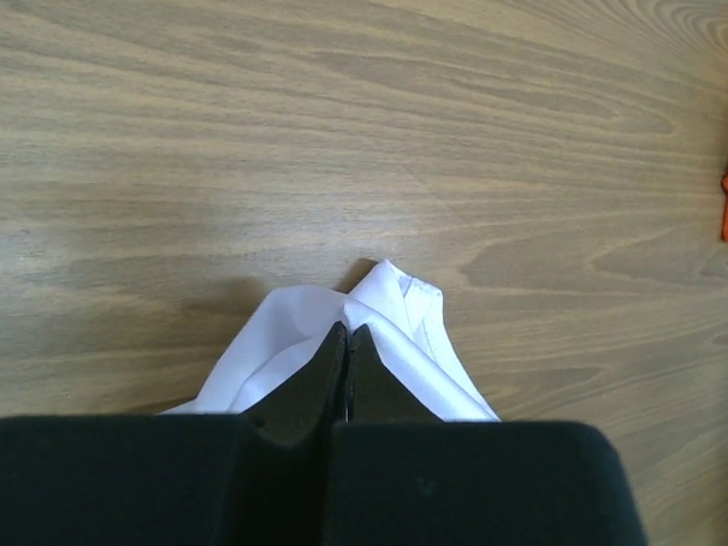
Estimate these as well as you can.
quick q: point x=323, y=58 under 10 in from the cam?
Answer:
yes
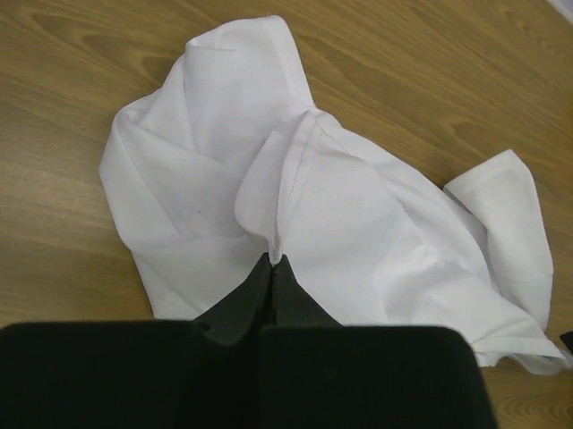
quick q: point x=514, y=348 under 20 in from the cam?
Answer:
yes
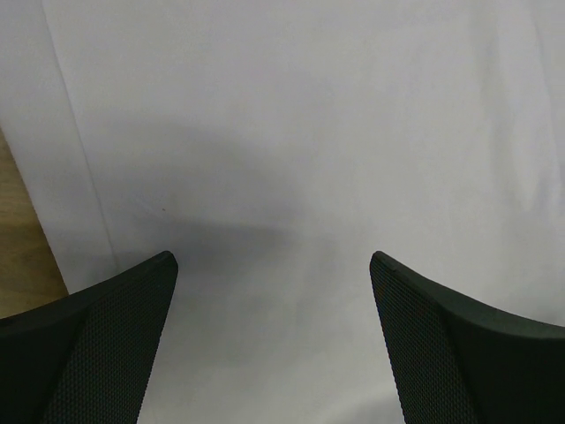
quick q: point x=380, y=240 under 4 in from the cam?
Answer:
no
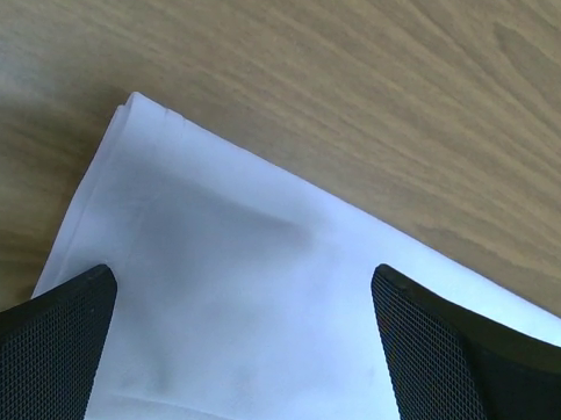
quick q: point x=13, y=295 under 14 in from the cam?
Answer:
yes
